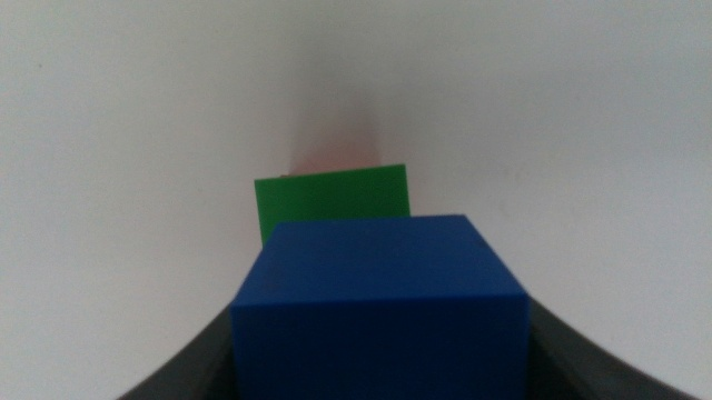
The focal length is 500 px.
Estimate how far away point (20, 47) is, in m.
0.25
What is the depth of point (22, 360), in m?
0.26
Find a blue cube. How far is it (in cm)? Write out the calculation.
Pixel: (379, 307)
Edges: (230, 307), (527, 307)
Span in pixels = 527 - 230 = 297 px
Actual span ≈ 5.6 cm
Depth = focal length · actual span / span in pixels = 500 · 5.6 / 297 = 9.4 cm
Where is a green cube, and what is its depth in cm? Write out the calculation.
Pixel: (354, 193)
Edges: (258, 211), (407, 191)
Span in pixels = √((407 - 258)² + (211 - 191)²) = 150 px
Actual span ≈ 5.3 cm
Depth = focal length · actual span / span in pixels = 500 · 5.3 / 150 = 17.7 cm
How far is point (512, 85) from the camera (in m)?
0.26
